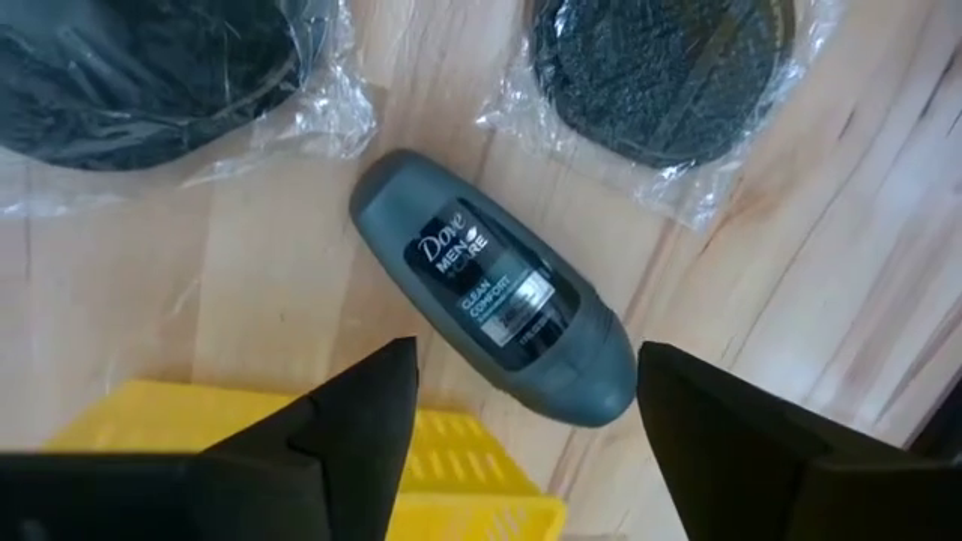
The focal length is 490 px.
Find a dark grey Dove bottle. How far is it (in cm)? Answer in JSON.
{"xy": [496, 307], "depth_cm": 14.4}
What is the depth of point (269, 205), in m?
0.149
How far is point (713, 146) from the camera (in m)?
0.173
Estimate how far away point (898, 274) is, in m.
0.238
